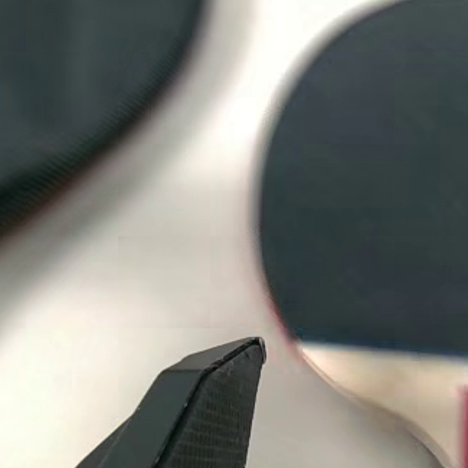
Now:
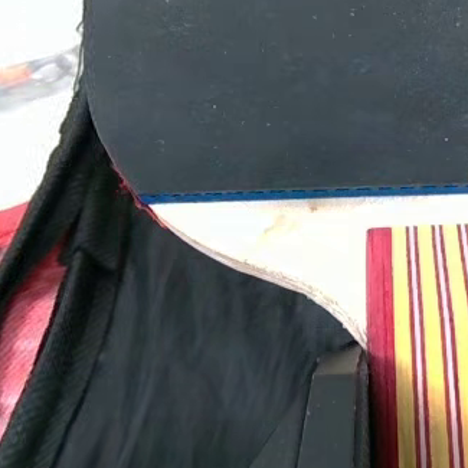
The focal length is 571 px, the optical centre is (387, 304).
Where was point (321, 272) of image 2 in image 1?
moved
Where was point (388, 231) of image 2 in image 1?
moved
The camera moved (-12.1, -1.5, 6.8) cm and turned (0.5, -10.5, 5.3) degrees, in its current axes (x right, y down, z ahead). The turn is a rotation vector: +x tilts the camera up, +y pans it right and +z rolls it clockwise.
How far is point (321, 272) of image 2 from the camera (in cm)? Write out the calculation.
Match in image 1: it moved, so can't triangulate
Estimated depth: about 10.0 cm
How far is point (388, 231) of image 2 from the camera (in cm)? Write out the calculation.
Match in image 1: it moved, so can't triangulate
Estimated depth: about 10.3 cm
